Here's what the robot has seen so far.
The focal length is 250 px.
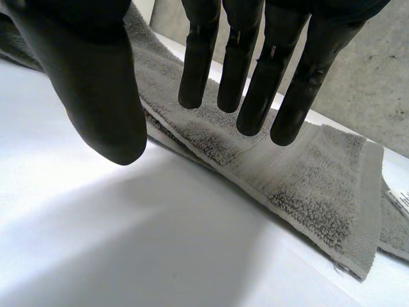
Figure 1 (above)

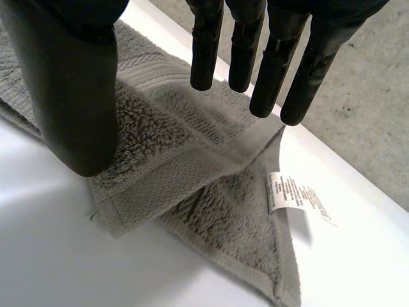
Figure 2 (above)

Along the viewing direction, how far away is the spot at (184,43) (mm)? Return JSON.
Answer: {"estimate_mm": 539}
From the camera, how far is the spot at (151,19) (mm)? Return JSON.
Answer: {"estimate_mm": 571}
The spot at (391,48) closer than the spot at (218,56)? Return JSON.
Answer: {"estimate": true}
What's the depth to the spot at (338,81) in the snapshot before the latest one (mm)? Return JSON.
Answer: {"estimate_mm": 583}
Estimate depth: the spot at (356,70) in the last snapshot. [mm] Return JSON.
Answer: {"estimate_mm": 464}
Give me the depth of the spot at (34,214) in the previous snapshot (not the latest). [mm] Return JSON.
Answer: {"estimate_mm": 144}
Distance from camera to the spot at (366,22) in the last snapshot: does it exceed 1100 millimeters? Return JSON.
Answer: {"estimate": false}
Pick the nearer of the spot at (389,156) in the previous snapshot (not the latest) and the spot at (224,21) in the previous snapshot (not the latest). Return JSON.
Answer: {"estimate": "spot at (389,156) in the previous snapshot (not the latest)"}
